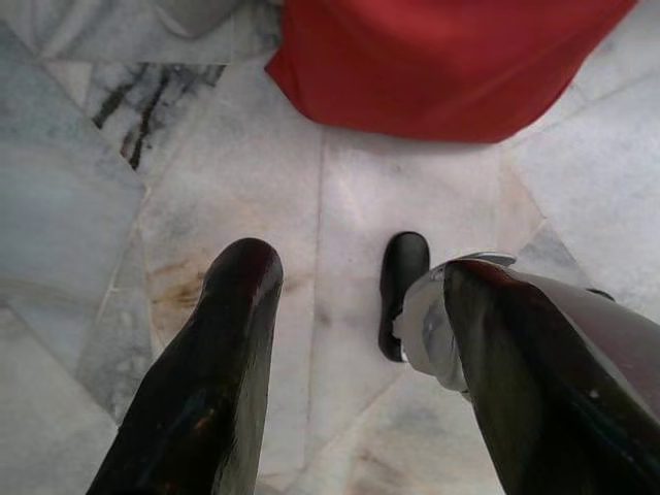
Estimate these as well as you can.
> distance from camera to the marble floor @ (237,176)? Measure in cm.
roughly 62.3 centimetres
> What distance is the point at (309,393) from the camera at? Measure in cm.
roughly 64.8 centimetres
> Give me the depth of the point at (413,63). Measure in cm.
roughly 36.3 centimetres
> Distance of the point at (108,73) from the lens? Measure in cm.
roughly 61.2 centimetres
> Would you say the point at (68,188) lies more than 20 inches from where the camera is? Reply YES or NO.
YES
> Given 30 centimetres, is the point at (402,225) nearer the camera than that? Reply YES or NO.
NO
